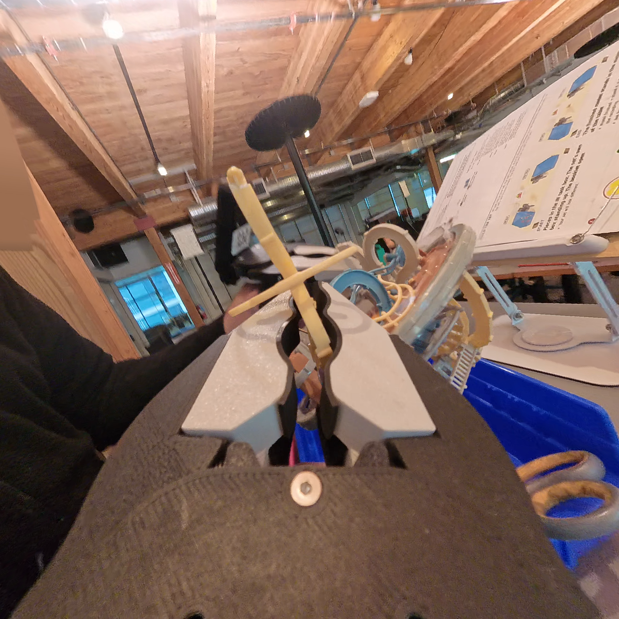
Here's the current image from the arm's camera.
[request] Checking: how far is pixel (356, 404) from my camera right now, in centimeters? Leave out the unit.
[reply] 7.0
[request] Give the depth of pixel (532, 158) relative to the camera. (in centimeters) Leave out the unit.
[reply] 37.9
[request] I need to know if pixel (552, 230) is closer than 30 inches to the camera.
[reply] Yes
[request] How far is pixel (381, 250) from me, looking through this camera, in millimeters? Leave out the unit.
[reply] 295
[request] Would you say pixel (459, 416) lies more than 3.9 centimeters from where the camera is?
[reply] Yes
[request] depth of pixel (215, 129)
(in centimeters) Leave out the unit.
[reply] 378.8
